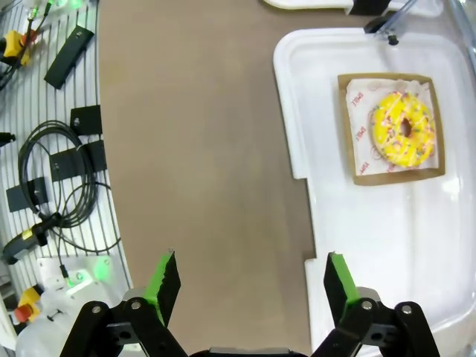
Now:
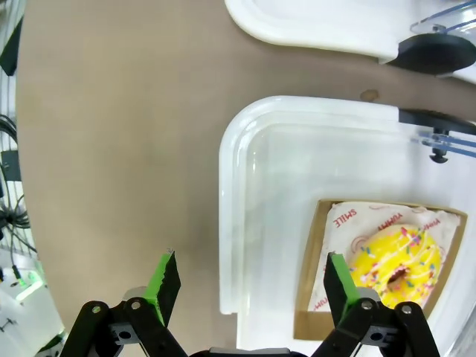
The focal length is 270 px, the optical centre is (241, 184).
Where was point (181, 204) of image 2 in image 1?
[249, 109]
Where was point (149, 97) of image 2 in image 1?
[218, 49]
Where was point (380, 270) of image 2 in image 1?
[391, 115]
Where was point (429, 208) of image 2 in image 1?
[405, 79]
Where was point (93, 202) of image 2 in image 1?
[178, 126]
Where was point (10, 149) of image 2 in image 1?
[59, 151]
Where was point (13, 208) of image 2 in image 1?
[60, 211]
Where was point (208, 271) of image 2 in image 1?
[276, 157]
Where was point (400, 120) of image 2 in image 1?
[366, 32]
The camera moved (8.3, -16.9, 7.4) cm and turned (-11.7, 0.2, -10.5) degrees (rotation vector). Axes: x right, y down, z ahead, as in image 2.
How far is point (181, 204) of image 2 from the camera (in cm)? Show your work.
In image 1: (249, 109)
Lens distortion: small
With the camera's turn undone = (249, 109) rotated by (11.7, -0.2, 10.5) degrees = (269, 48)
Shift in y = 48 - 204 = -156 px
Pixels from centre = 48 - 184 = -136 px
Depth = (focal length * move down - pixels from centre * move ahead) / shift = (270 * (-16.9) - (-136) * 7.4) / (-156) = (-4563 - (-1006.4)) / (-156) = -3556.6 / (-156) = 22.8 cm
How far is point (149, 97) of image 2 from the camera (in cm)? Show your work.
In image 1: (218, 49)
Lens distortion: too large to triangulate
Depth by eye ≈ 20.6 cm
